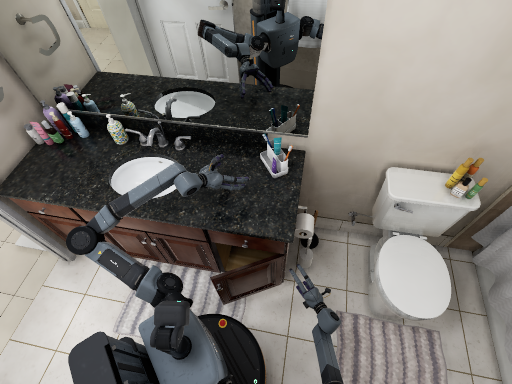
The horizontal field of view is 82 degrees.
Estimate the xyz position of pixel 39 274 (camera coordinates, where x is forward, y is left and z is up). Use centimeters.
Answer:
(213.5, 156.9, -59.8)

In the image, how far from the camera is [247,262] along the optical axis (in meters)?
1.988

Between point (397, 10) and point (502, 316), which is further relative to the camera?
point (502, 316)

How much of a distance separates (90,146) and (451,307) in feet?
8.002

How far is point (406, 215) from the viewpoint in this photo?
1591mm

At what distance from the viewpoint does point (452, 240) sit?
203.6 cm

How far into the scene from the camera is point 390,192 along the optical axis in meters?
1.478

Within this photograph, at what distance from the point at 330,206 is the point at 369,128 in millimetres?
723

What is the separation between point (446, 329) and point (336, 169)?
1220 millimetres

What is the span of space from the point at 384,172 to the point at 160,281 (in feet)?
4.203

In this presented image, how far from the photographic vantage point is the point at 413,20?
1.009 m

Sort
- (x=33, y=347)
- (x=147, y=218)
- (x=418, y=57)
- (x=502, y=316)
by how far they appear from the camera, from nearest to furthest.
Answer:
(x=418, y=57) → (x=147, y=218) → (x=502, y=316) → (x=33, y=347)

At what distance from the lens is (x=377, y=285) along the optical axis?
63.20 inches

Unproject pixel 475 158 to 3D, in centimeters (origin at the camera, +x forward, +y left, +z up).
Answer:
(143.8, -107.2, 16.4)

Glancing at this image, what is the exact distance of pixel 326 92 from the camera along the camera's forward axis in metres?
1.302

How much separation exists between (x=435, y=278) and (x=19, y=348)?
2506 millimetres

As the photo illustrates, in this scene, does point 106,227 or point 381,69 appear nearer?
point 106,227

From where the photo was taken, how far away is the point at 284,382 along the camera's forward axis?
1.699 m

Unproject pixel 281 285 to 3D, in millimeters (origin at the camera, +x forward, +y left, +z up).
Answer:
(2020, -175, -641)

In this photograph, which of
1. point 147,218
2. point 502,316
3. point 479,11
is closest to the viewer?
point 479,11

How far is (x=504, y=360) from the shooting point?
1.667 metres

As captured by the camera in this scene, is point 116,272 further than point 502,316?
No

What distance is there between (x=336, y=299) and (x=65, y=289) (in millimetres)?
1871
